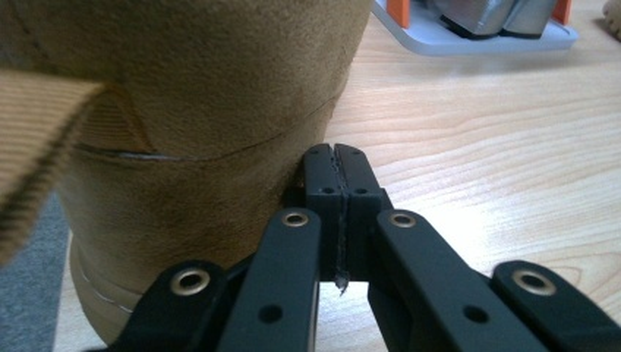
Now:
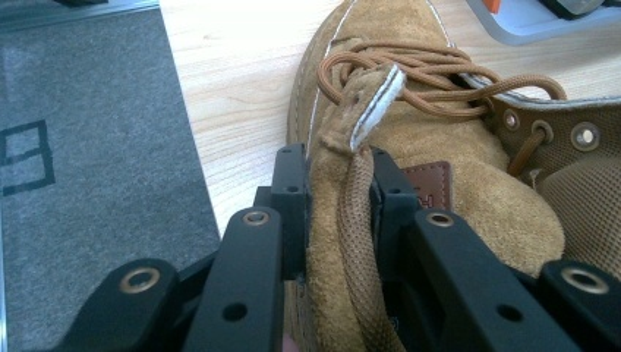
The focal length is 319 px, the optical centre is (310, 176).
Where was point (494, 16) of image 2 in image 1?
[405, 30]
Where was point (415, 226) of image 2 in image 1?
on the gripper
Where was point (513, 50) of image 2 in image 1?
[425, 57]
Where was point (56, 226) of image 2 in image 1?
out of view
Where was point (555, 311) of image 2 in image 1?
on the gripper
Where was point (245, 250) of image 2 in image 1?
on the gripper
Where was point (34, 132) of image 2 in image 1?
out of view
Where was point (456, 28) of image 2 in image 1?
[372, 39]
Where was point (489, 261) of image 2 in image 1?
on the gripper
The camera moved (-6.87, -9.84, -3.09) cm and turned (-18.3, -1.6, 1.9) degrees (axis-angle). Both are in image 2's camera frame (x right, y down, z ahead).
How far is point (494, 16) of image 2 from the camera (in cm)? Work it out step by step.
Same point in image 1: (405, 30)
Lens distortion: small
Without the rotation = (405, 30) rotated by (18.3, 1.6, -1.9) degrees = (431, -127)
Shift in y = -127 − 16 = -143 px
Pixels from centre = -127 − 176 = -303 px
Depth = (focal length × move down − pixels from centre × move ahead) / shift = (319 × (-9.84) − (-303) × (-3.09)) / (-143) = (-3138.96 − 936.27) / (-143) = -4075.23 / (-143) = 28.5 cm
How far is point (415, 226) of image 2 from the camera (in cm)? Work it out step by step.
Same point in image 1: it moves with the camera, so can't triangulate
Depth ≈ 7.5 cm
